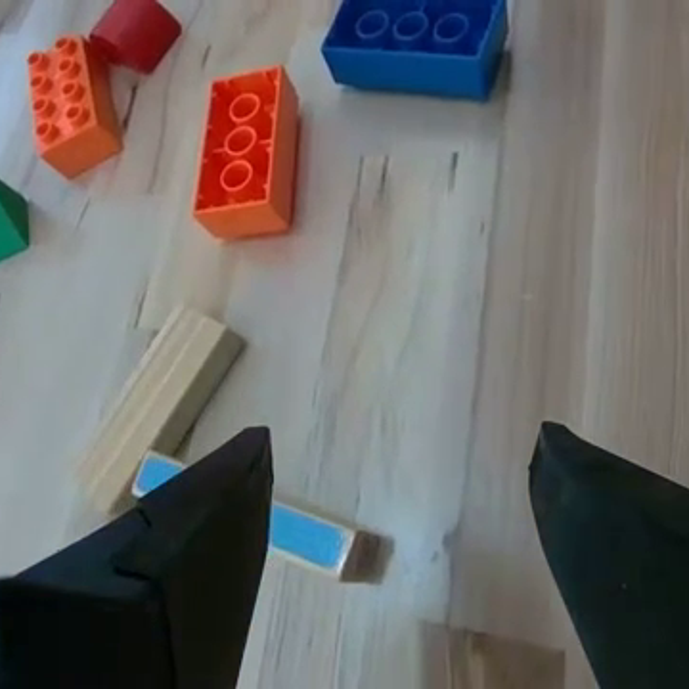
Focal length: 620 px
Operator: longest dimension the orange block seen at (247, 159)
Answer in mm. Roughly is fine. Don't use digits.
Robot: Sixty-eight millimetres.
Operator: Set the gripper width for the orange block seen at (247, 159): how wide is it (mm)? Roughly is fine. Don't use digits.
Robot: Thirty-seven millimetres.
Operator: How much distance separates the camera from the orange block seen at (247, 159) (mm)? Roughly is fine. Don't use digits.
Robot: Two hundred thirty-five millimetres.
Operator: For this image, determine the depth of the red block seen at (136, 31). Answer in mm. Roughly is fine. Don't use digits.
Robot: Two hundred ninety-one millimetres.
